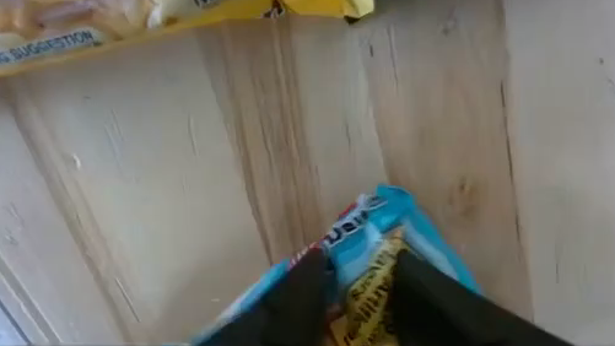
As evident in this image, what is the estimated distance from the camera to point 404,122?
12.0cm

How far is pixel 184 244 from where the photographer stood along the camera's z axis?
0.416 feet

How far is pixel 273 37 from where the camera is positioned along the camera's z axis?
0.11 meters

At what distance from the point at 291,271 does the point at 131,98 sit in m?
0.07

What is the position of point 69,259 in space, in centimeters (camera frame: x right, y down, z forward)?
(-7.5, 2.7, 12.6)

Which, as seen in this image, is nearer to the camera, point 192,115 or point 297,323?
point 297,323

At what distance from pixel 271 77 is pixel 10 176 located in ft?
0.27

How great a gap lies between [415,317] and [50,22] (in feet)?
0.29

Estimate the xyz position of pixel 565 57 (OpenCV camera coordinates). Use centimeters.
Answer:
(7.7, -3.5, 11.7)

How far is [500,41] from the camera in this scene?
0.12 m

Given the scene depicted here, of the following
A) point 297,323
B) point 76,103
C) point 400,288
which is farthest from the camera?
point 76,103

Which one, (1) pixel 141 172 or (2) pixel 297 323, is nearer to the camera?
(2) pixel 297 323

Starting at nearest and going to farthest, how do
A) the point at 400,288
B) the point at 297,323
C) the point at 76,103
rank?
the point at 297,323
the point at 400,288
the point at 76,103

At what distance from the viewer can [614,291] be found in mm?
139

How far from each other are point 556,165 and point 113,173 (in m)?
0.14

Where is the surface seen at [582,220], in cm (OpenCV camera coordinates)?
(9.4, 1.6, 13.1)

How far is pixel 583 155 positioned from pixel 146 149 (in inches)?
5.39

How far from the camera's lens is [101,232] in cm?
12.5

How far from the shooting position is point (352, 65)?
4.55 inches

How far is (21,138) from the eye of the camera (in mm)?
116

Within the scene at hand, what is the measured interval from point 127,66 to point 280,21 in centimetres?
4.4

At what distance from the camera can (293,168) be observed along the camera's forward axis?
0.12m

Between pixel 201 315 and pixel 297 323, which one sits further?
pixel 201 315
